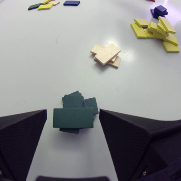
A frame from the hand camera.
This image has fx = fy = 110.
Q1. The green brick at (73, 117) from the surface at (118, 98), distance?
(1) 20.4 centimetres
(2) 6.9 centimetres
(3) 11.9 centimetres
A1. (2) 6.9 centimetres

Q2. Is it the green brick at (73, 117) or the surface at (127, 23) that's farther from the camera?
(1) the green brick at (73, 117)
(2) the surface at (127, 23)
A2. (2) the surface at (127, 23)

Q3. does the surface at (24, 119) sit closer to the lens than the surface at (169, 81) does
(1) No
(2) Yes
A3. (2) Yes

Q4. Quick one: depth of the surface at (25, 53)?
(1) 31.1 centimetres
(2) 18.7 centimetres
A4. (2) 18.7 centimetres

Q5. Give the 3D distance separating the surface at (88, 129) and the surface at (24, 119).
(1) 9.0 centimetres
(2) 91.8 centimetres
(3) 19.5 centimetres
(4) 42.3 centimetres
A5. (1) 9.0 centimetres

